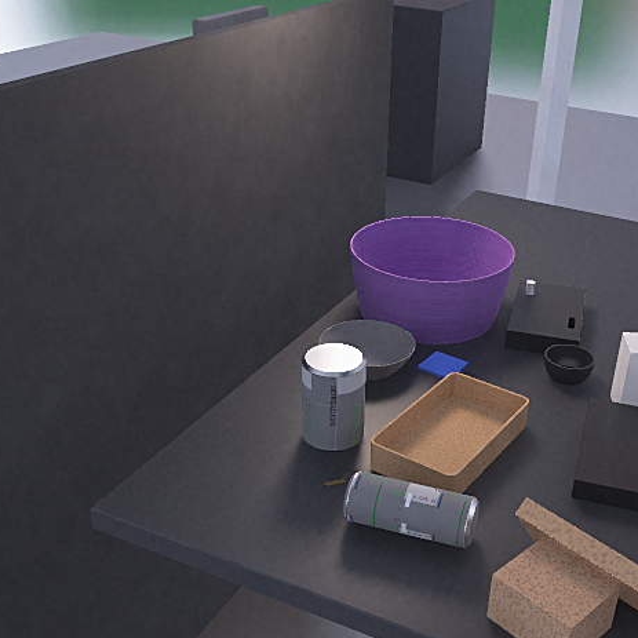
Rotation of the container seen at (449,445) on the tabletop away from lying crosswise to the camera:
52 degrees
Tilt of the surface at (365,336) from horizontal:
54 degrees
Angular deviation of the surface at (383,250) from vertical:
10 degrees
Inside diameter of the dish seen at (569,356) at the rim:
64 mm
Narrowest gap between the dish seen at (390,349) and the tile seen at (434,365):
19 mm
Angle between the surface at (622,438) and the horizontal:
0 degrees
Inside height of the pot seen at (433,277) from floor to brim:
105 mm
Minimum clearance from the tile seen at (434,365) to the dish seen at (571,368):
104 mm
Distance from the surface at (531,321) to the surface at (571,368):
137 mm
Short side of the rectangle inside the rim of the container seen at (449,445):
108 mm
